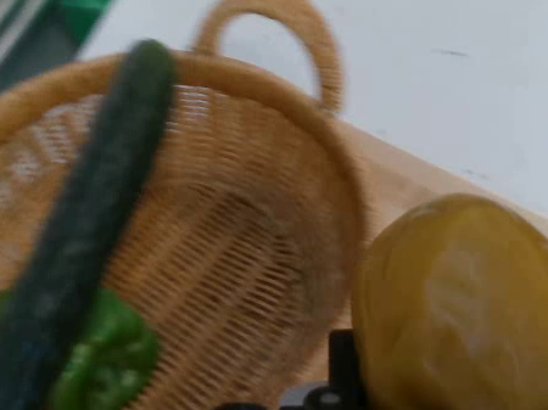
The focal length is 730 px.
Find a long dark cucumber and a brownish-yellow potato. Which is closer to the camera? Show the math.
Long dark cucumber: at (63, 267), depth ≈ 34.0 cm
Brownish-yellow potato: at (469, 333), depth ≈ 14.5 cm
Compare the depths: 14.5 < 34.0
Closer to the camera: brownish-yellow potato
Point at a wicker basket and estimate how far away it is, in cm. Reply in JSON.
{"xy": [255, 254], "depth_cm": 45.9}
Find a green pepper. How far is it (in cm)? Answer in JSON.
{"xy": [106, 360], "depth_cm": 37.8}
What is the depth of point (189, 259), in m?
0.461
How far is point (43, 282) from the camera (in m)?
0.335
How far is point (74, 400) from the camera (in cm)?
37.0
